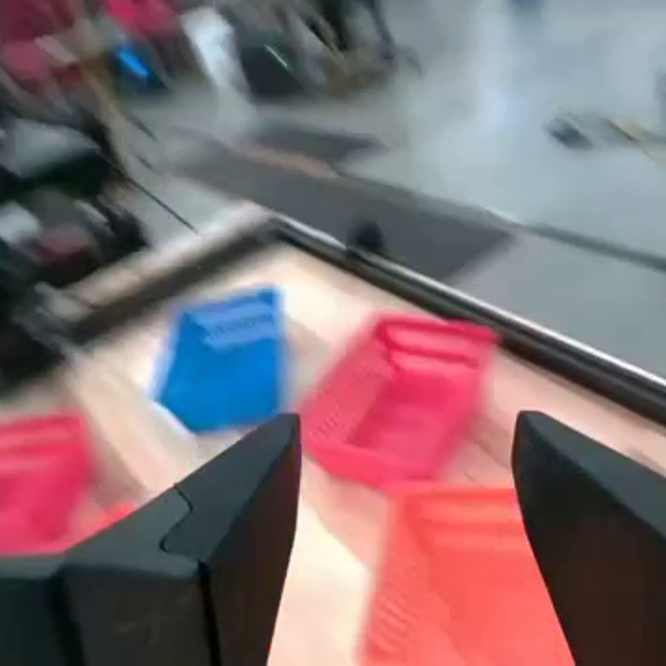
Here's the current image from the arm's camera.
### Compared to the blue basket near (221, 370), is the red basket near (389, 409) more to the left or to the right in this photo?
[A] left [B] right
B

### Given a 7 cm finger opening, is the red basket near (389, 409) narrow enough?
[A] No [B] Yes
A

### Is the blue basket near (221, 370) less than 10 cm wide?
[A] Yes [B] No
B

